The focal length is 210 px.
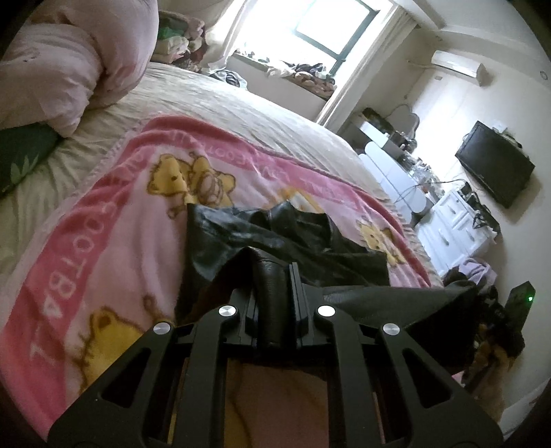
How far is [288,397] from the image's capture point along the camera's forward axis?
7.96 inches

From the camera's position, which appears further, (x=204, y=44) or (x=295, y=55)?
(x=295, y=55)

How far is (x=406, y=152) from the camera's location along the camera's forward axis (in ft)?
6.76

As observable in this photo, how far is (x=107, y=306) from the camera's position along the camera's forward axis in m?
0.18

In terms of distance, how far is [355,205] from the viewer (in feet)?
2.42

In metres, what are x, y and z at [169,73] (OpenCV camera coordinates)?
(-0.687, -0.949, 1.012)

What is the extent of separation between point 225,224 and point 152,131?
1.223 ft

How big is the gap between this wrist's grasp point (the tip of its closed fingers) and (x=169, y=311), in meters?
0.18

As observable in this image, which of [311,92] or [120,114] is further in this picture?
[311,92]

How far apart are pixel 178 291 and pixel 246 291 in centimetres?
20.6

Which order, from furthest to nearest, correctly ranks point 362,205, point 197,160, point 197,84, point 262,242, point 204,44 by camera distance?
point 204,44 > point 197,84 > point 362,205 > point 197,160 > point 262,242

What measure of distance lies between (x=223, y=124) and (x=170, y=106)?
0.768 feet

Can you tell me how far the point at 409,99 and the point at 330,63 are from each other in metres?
1.36

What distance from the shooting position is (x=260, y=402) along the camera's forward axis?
0.616 ft

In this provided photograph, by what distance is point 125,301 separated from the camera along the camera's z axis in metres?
0.20

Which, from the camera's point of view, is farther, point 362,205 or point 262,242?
point 362,205

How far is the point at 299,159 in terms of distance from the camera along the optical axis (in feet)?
2.71

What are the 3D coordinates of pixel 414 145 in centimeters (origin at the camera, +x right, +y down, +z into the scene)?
(167.8, -89.6, 204.7)

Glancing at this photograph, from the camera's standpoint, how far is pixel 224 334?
0.226 ft

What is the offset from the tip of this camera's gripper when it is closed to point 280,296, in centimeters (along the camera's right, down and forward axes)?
(0.2, 0.0, -3.8)

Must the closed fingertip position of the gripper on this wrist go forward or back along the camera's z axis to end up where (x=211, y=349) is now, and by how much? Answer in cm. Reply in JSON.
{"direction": "back", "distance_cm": 7.3}

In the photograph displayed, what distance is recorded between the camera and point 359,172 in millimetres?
1150

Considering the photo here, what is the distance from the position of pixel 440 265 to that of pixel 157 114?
1.90 m

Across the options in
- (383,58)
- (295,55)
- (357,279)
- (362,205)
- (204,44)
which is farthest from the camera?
(295,55)

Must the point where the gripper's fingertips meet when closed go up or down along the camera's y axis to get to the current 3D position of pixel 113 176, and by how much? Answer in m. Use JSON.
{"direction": "up", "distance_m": 0.118}

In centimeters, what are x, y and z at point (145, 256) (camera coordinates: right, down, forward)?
(-18.7, 5.4, 26.2)

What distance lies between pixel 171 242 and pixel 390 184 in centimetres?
204.2
